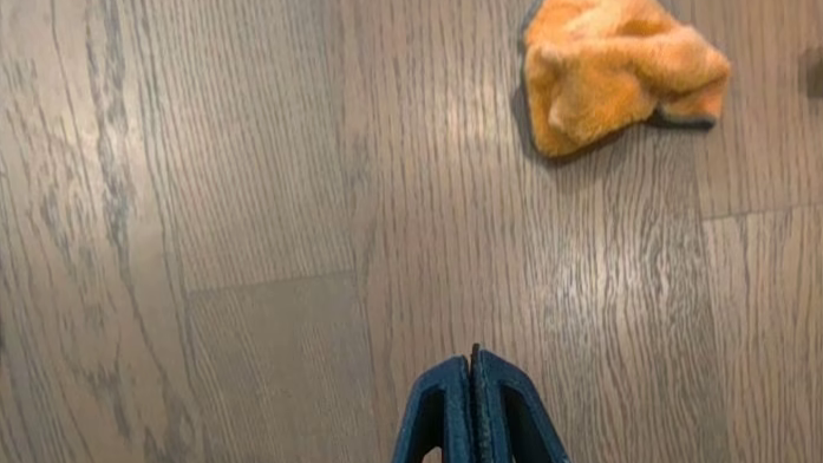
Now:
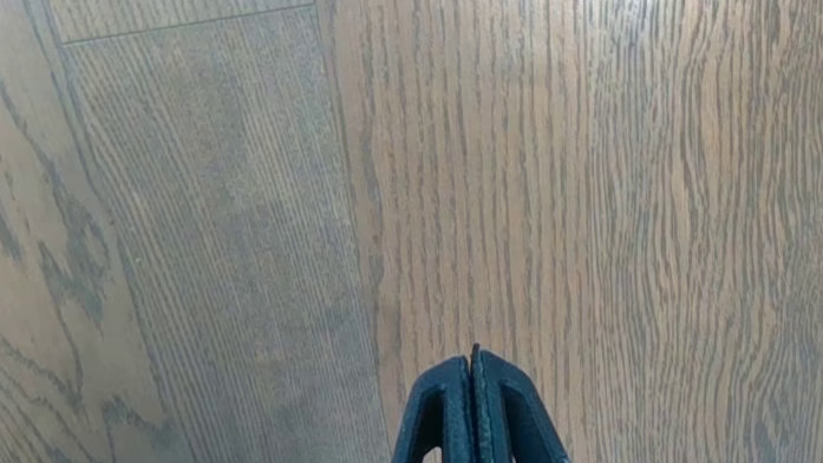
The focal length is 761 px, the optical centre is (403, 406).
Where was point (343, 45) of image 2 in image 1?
[372, 296]
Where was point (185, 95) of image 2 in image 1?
[265, 327]
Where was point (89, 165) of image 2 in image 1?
[191, 373]
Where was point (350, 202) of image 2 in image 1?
[374, 399]
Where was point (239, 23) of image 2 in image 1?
[305, 283]
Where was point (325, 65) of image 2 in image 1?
[360, 308]
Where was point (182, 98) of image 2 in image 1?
[262, 329]
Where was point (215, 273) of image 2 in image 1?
[272, 451]
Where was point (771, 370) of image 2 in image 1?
out of view
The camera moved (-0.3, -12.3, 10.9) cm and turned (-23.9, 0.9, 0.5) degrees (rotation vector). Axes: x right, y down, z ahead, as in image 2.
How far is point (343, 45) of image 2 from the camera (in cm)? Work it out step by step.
Match in image 1: (372, 296)
Lens distortion: small
Corrected for the turn = (372, 296) rotated by (23.9, -0.9, -0.5) degrees = (351, -72)
Disparity in y = -72 − 45 = -117 px
Pixels from centre = -72 − 406 = -478 px
Depth = (focal length × move down − pixels from centre × move ahead) ÷ disparity = (761 × (-12.3) − (-478) × 10.9) ÷ (-117) = (-9360.3 − (-5210.2)) ÷ (-117) = -4150.1 ÷ (-117) = 35.5 cm
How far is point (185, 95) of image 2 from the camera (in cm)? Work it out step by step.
Match in image 1: (265, 327)
Lens distortion: small
Corrected for the turn = (265, 327) rotated by (23.9, -0.9, -0.5) degrees = (229, -30)
Disparity in y = -30 − 95 = -125 px
Pixels from centre = -30 − 406 = -436 px
Depth = (focal length × move down − pixels from centre × move ahead) ÷ disparity = (761 × (-12.3) − (-436) × 10.9) ÷ (-125) = (-9360.3 − (-4752.4)) ÷ (-125) = -4607.9 ÷ (-125) = 36.9 cm
